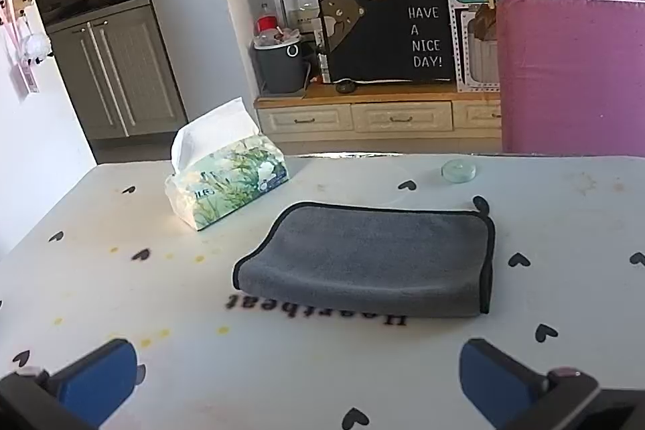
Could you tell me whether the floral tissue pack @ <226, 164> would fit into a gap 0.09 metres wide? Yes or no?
no
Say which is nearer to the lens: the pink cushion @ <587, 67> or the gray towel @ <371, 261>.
gray towel
